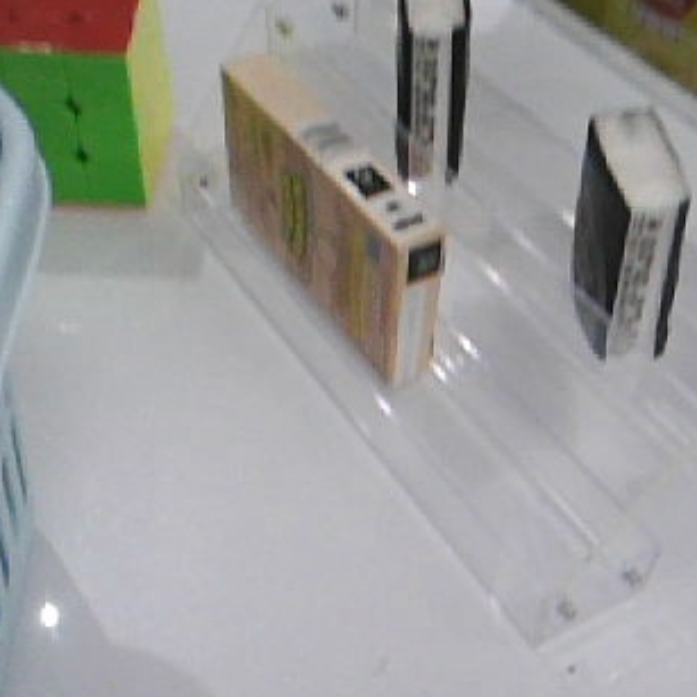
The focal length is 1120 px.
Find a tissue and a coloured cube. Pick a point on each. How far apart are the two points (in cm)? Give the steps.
Tissue: at (630, 232), depth ~ 36.6 cm
Coloured cube: at (66, 76), depth ~ 52.1 cm
Difference across the image ~ 24.5 cm
Depth difference = 52.1 - 36.6 = 15.5 cm
Straight-line distance = sqrt(difference across the image**2 + depth difference**2) = sqrt(24.5**2 + 15.5**2) = 29.0 cm
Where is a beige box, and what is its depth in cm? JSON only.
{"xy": [332, 212], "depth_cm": 47.1}
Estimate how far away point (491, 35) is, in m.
0.685
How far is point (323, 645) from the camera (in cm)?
42.5
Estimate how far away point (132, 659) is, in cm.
42.0
